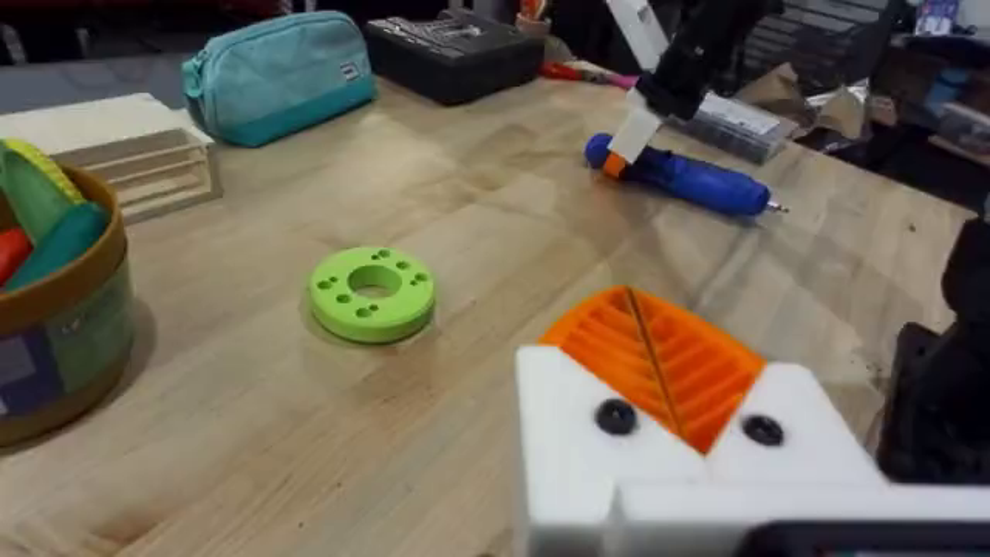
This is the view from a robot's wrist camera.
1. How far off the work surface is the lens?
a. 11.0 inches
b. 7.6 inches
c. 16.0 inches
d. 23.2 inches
a
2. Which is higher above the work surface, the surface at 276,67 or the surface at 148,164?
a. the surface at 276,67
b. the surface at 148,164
a
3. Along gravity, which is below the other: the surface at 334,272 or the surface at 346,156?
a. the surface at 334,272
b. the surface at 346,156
b
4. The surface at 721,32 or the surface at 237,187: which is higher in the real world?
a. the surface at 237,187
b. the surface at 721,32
b
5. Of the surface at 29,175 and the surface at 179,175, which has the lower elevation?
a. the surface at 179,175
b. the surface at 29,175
a
